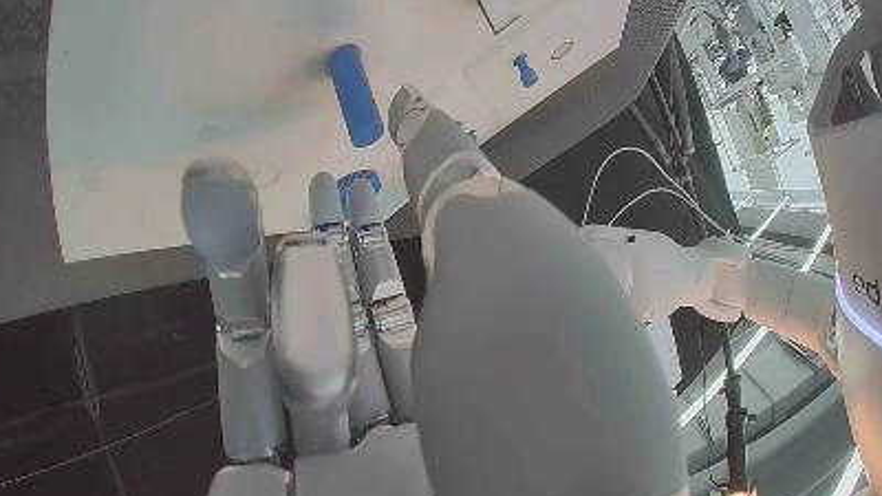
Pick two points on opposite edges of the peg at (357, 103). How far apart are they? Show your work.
Physical size ≈ 4.5 cm
Edge pixels: (339, 47), (370, 143)
Size in pixels = sqrt((370 - 339)^2 + (143 - 47)^2) = 101 px
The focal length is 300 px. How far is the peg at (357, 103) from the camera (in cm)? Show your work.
Depth = focal length * physical size / size in pixels = 300 * 4.5 / 101 = 13.4 cm
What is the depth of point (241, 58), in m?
0.101
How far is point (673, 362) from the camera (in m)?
1.069
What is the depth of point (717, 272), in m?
0.385
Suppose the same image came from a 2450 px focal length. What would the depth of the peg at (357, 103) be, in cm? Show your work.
Depth = focal length * physical size / size in pixels = 2450 * 4.5 / 101 = 109.2 cm
